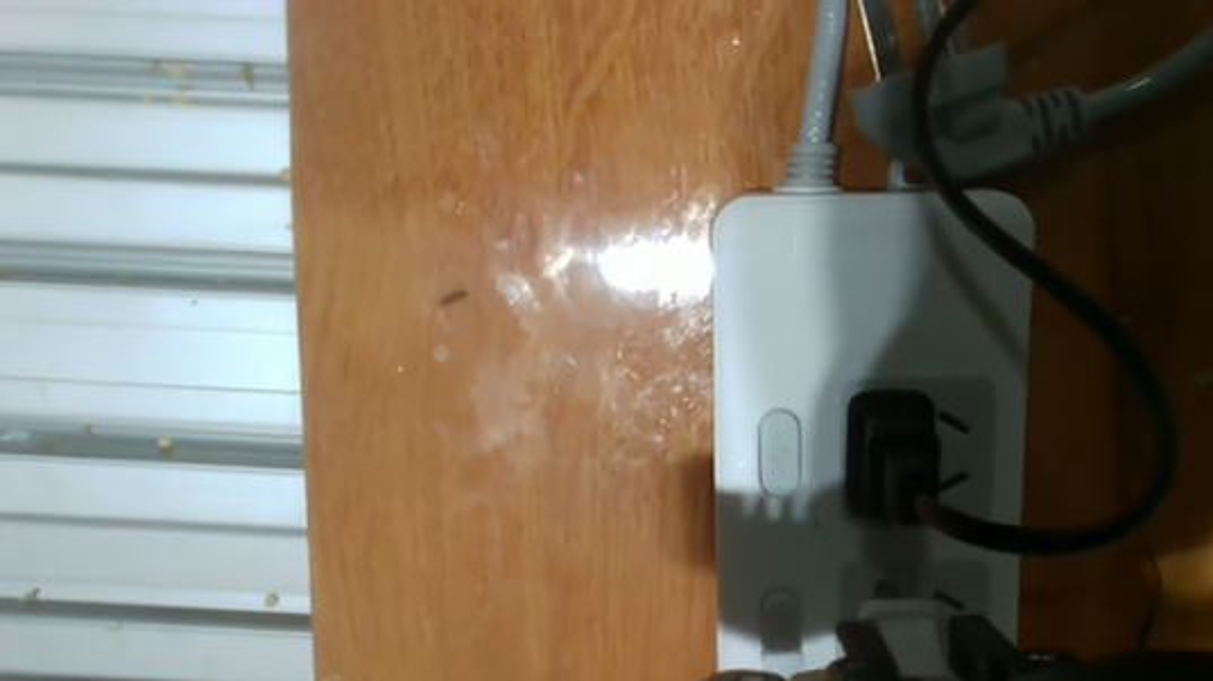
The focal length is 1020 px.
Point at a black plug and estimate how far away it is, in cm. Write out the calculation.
Pixel: (892, 442)
Edges: (893, 390), (893, 523)
Apparent size = 523 - 390 = 133 px
True size ~ 2.9 cm
Depth = focal length * true size / apparent size = 1020 * 2.9 / 133 = 22.2 cm
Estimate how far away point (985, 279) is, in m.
0.22
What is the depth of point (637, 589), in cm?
26.9
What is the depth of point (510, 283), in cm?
25.4
